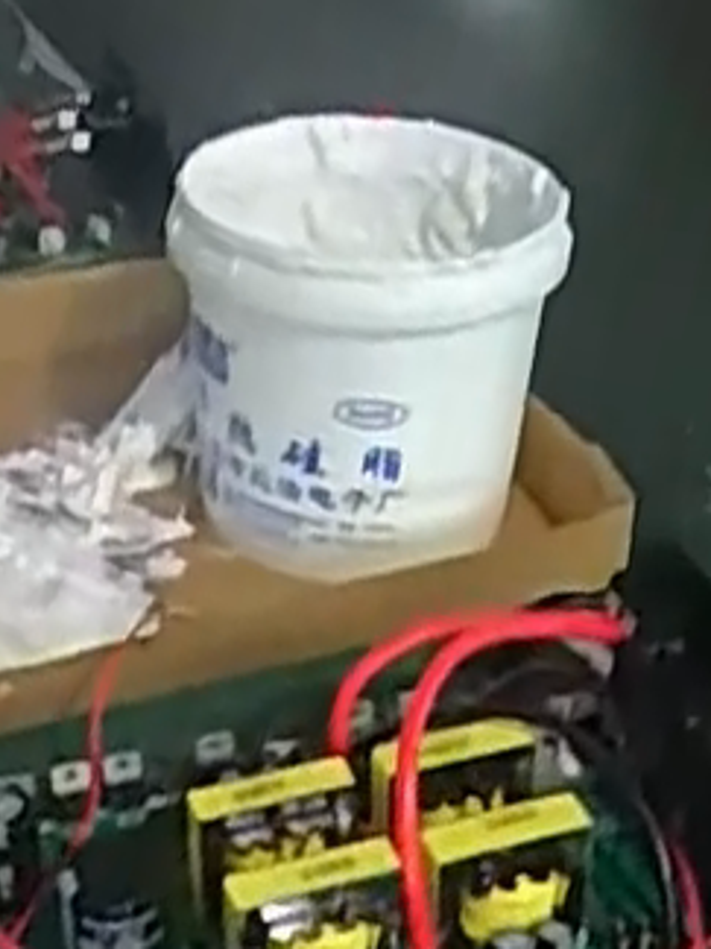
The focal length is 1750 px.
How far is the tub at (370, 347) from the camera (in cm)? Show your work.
Edges: (356, 113), (356, 579)
Actual span: about 15.7 cm
Apparent span = 579 - 113 = 466 px
Distance from the camera = focal length * actual span / apparent span = 1750 * 15.7 / 466 = 59.0 cm
